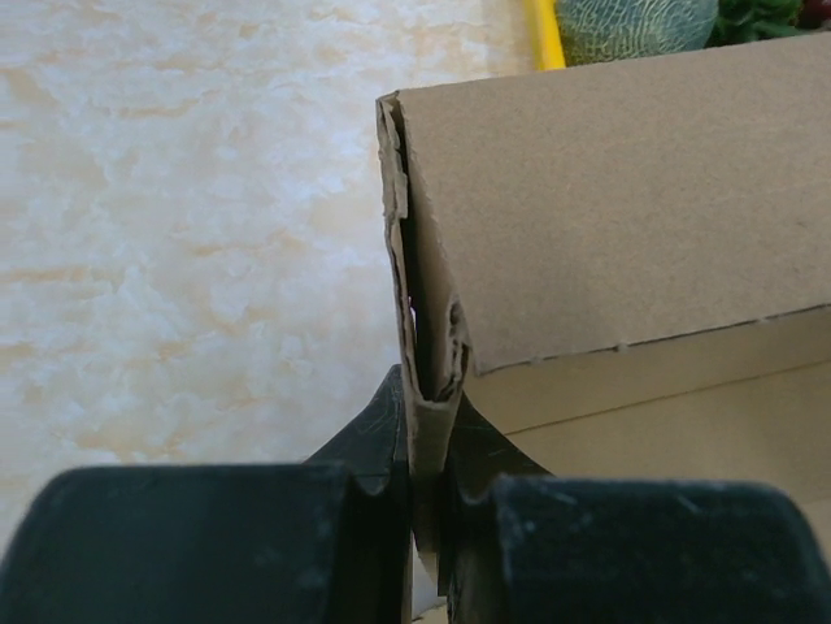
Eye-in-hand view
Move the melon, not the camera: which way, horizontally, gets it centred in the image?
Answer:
left
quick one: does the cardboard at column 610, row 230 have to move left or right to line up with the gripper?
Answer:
left
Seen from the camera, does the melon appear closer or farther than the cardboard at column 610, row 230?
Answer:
farther
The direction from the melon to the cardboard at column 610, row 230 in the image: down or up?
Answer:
down
